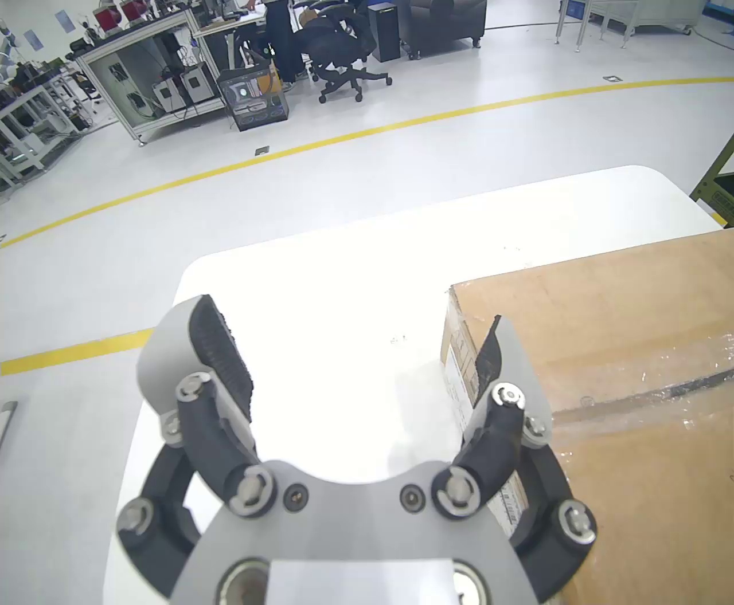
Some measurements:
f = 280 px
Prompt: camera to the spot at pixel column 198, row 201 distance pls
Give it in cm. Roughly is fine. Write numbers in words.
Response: One hundred eighty-seven centimetres.

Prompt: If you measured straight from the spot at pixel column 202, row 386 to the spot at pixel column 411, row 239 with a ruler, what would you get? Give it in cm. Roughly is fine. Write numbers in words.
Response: Forty-seven centimetres.

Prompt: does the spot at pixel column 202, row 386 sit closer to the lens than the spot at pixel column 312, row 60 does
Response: Yep.

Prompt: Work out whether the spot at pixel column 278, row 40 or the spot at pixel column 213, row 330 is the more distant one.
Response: The spot at pixel column 278, row 40.

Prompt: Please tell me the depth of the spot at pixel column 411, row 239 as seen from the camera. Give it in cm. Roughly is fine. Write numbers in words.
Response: Fifty centimetres.

